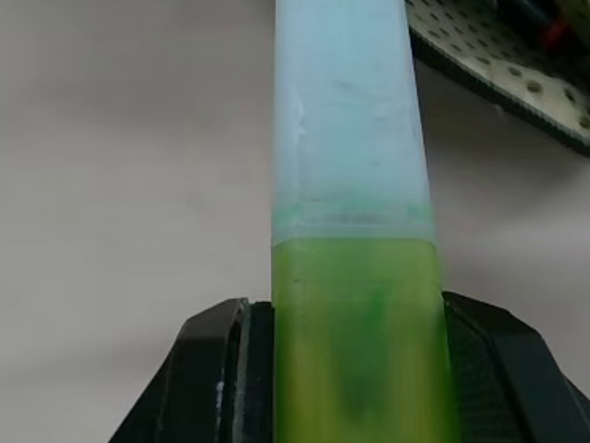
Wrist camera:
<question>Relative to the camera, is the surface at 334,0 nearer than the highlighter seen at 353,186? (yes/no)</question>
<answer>no</answer>
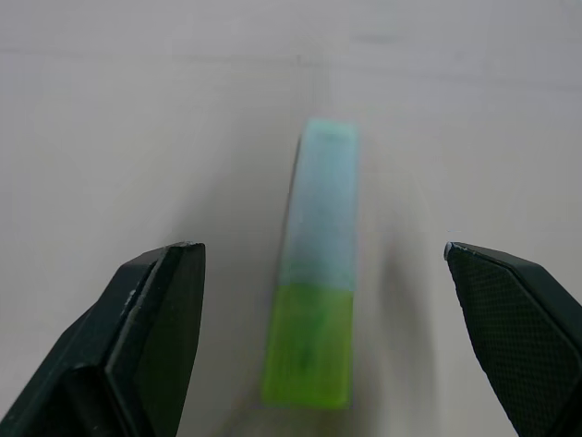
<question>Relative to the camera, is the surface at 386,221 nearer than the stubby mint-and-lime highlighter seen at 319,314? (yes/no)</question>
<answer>no</answer>
